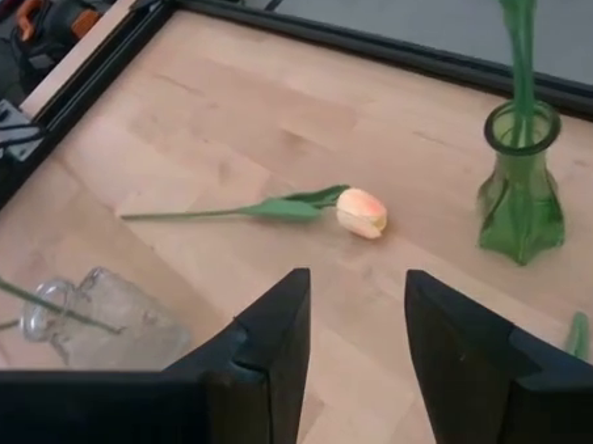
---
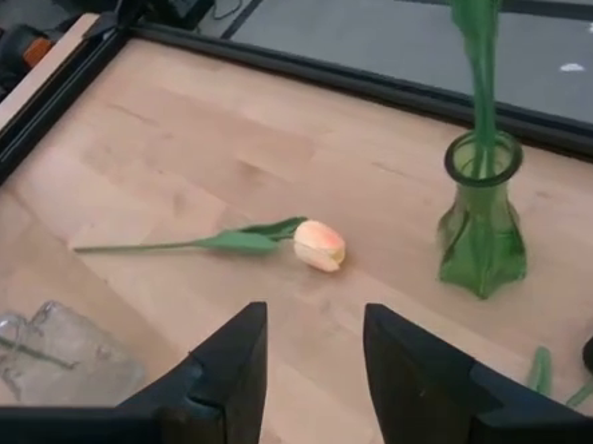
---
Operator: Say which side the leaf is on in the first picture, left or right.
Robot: right
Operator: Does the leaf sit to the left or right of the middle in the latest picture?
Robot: right
